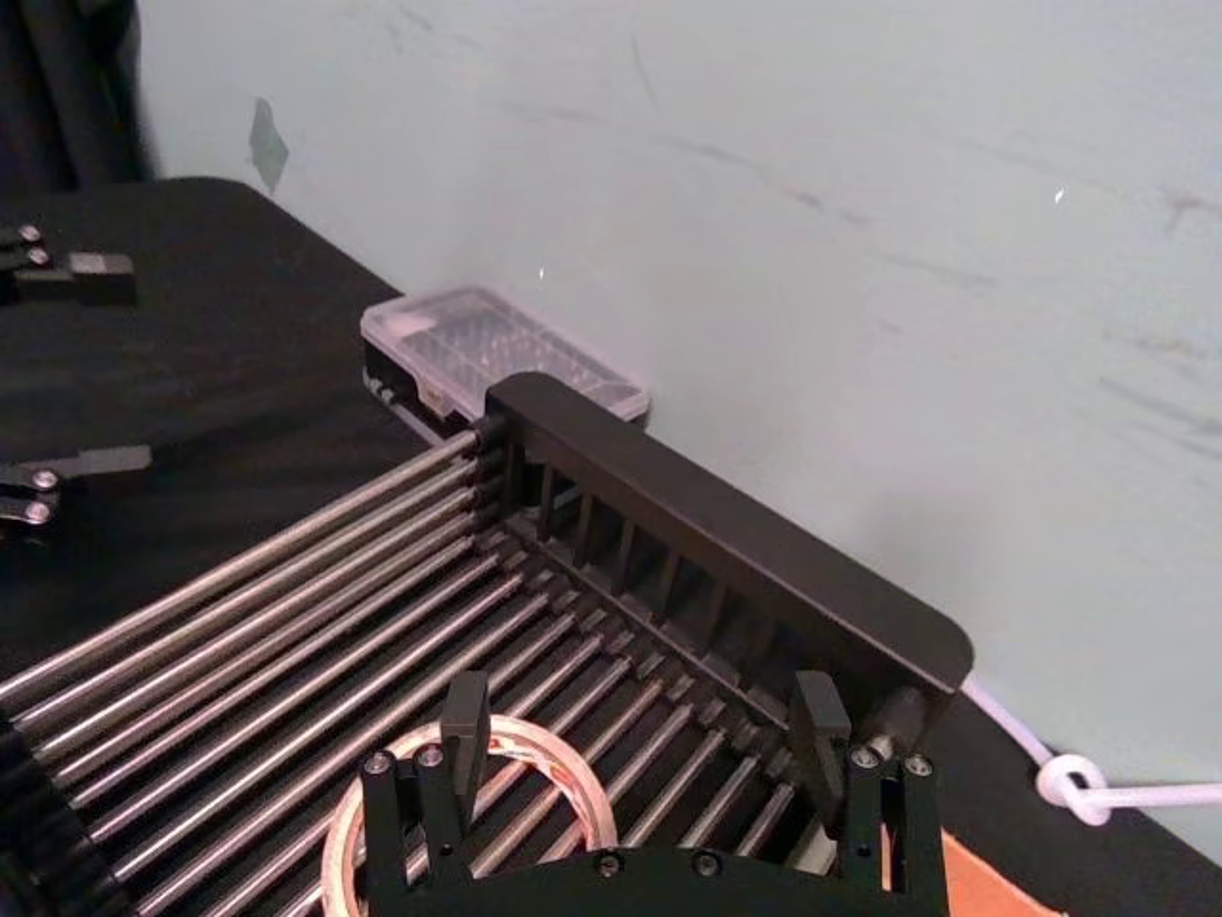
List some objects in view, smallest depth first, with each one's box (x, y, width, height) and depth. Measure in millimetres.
black metal dish rack: [0, 374, 972, 541]; 336 mm
clear plastic box: [361, 287, 288, 137]; 418 mm

